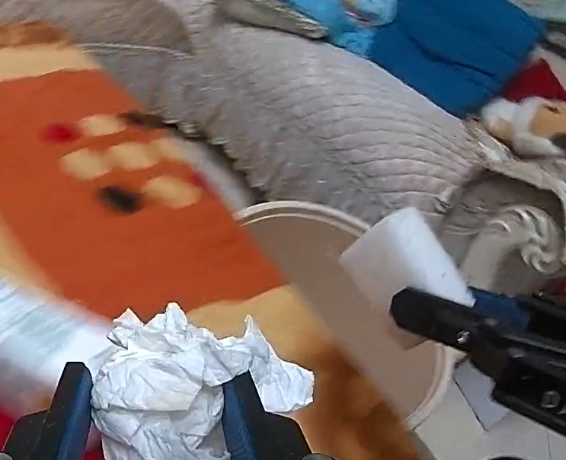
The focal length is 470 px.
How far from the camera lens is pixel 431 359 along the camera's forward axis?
451 millimetres

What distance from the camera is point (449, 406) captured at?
0.937 metres

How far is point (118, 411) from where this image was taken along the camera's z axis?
0.338 feet

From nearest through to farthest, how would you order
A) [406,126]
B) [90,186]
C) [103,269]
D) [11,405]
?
[11,405] < [103,269] < [90,186] < [406,126]

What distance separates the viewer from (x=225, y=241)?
0.325 meters

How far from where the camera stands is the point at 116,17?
3.445 feet

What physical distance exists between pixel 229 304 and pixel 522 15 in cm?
119.2

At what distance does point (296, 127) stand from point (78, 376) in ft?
3.105

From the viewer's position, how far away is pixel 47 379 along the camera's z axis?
155mm

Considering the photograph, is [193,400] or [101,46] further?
[101,46]

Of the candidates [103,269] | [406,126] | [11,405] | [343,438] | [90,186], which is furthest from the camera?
[406,126]

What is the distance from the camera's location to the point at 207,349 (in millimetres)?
116

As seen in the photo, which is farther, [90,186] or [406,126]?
[406,126]

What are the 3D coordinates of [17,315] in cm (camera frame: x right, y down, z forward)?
(-10.8, 3.5, 16.8)

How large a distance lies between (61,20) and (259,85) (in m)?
0.501

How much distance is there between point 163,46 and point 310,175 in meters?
0.547

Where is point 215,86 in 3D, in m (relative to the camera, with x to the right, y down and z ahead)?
(-0.164, -0.383, 1.205)

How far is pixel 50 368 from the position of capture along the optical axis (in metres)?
0.158

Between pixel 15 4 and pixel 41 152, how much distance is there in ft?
2.777

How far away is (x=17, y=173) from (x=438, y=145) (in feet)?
2.578

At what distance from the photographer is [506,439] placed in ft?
3.030

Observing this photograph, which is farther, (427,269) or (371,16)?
(371,16)

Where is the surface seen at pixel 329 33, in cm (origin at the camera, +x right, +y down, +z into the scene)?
(13.9, -49.1, 111.6)
